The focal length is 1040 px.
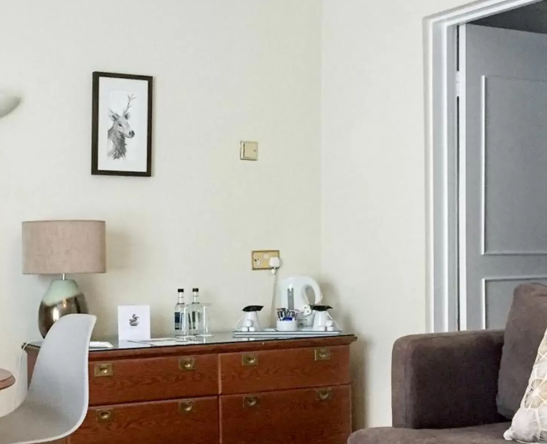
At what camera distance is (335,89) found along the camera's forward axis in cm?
540

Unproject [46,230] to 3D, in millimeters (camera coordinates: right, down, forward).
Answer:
(-963, 34, 4360)

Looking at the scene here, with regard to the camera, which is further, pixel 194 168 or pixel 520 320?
pixel 194 168

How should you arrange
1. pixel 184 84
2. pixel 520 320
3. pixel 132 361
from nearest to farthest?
pixel 520 320
pixel 132 361
pixel 184 84

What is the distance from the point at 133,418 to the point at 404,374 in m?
1.34

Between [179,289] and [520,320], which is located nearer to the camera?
[520,320]

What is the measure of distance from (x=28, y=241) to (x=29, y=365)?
1.80 feet

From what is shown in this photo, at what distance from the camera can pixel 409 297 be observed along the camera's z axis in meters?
4.89

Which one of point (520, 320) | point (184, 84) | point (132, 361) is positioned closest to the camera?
point (520, 320)

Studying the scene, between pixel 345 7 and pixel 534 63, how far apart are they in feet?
3.18

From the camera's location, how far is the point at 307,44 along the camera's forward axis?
17.9 feet

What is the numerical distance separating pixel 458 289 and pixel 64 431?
7.09 feet

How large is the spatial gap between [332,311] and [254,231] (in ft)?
1.95

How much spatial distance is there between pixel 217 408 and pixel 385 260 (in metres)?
1.13

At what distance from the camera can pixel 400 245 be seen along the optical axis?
4.94 meters

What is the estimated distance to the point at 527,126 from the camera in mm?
5065

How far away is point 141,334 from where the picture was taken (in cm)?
457

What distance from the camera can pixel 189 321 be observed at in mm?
4792

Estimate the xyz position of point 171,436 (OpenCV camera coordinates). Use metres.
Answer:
(-0.43, 0.92, 4.39)

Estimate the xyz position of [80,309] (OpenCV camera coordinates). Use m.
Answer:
(-0.84, 0.38, 4.48)

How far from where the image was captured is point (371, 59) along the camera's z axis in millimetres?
5141

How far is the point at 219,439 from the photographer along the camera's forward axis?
14.8 ft

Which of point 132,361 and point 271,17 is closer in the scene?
point 132,361
